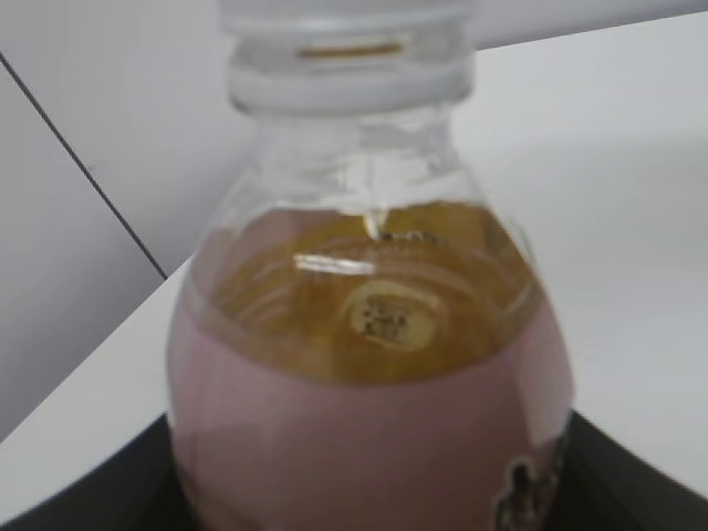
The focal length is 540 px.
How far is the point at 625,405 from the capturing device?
225 millimetres

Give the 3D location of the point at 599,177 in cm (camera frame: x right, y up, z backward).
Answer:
(15.5, 4.5, -34.7)

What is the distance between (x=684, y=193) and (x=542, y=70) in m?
0.23

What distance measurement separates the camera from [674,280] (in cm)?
26.5

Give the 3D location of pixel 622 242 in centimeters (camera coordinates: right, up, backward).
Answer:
(14.5, 0.3, -29.6)

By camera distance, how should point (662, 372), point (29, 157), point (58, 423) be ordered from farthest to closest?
point (29, 157) → point (58, 423) → point (662, 372)

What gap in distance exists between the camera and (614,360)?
0.796 ft

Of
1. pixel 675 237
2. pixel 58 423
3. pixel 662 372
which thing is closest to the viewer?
pixel 662 372

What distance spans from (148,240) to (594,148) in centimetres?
40.4

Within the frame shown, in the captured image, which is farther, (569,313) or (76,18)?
(76,18)

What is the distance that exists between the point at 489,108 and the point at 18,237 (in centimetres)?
40.5

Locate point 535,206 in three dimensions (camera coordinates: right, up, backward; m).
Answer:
(0.116, 0.027, -0.349)

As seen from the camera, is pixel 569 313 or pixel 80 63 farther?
pixel 80 63

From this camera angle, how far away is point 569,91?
451mm

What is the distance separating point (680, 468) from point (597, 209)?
164 mm

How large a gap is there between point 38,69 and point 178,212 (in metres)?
0.18

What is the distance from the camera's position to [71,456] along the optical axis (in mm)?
326

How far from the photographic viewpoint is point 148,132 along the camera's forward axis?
523 mm

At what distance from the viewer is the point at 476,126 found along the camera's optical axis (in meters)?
0.46

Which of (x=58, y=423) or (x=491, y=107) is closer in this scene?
(x=58, y=423)

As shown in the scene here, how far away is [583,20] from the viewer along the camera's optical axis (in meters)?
0.57

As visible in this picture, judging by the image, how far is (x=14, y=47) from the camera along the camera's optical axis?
42.6cm

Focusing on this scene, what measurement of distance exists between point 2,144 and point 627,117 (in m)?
0.46
